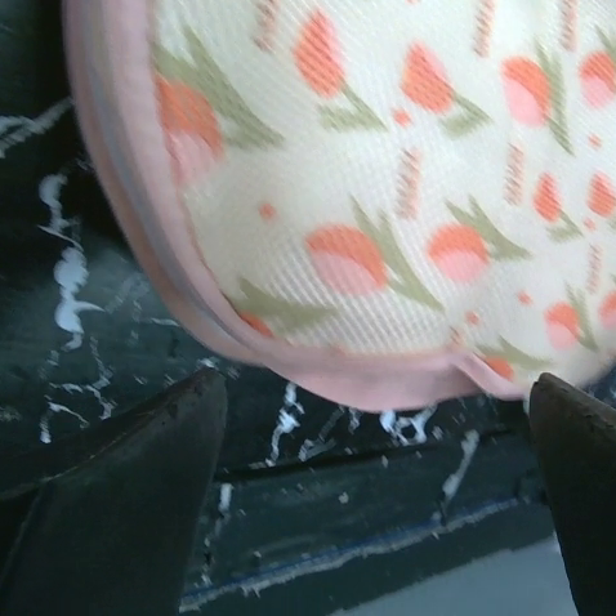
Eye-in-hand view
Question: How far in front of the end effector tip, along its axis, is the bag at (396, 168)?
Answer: 6.6 centimetres.

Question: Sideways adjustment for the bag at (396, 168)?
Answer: 0.6 centimetres right.

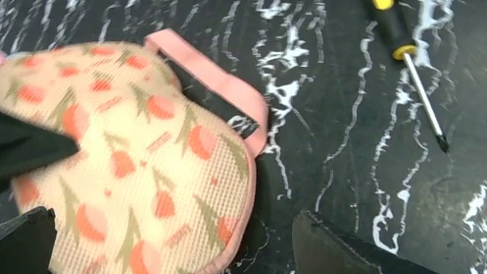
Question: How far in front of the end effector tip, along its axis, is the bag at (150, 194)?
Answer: 10.8 centimetres.

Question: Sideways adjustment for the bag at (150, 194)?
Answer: 2.3 centimetres left.

